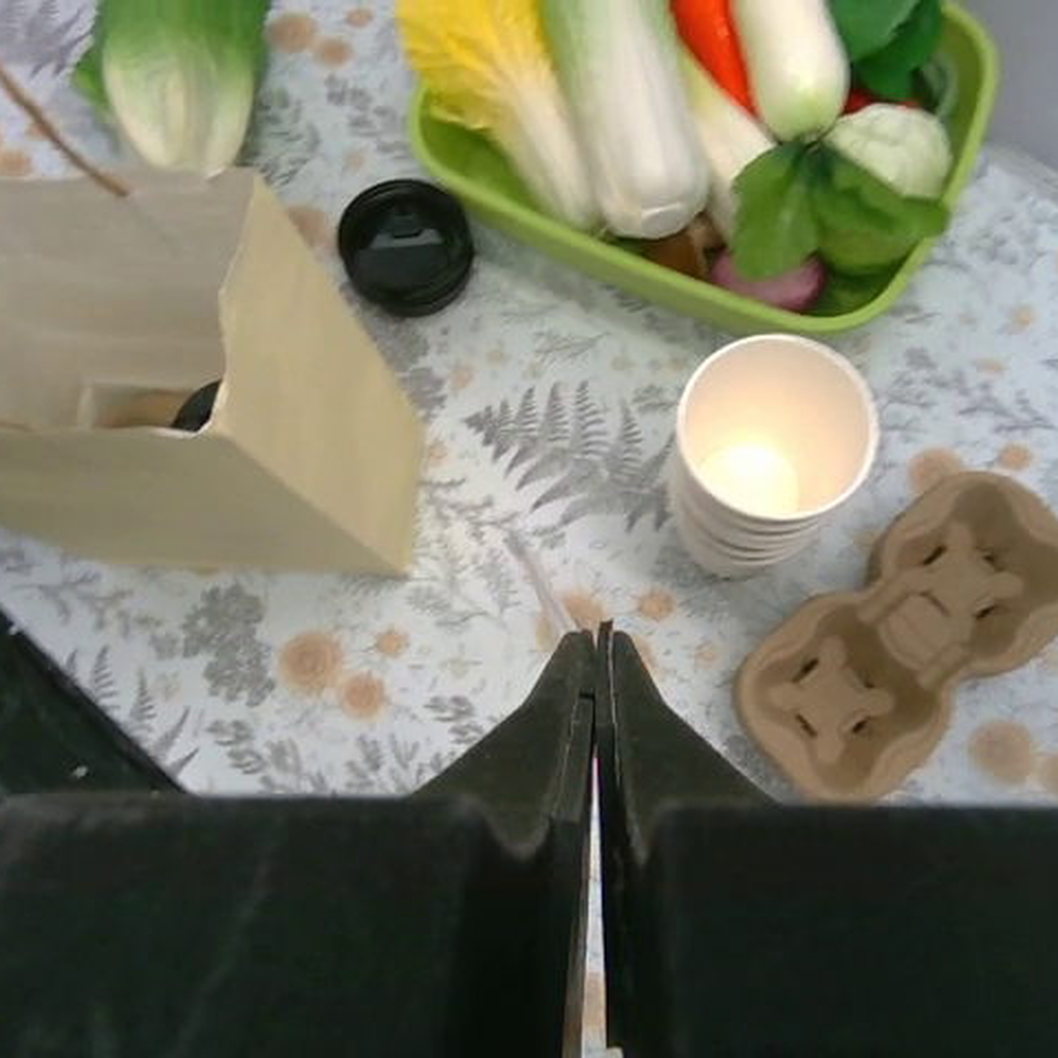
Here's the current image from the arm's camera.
the black lid at pixel column 402, row 232 grasp width = 89 millimetres
distance the green plastic tray at pixel column 461, row 159 to the black lid at pixel column 402, row 232 = 67 millimetres
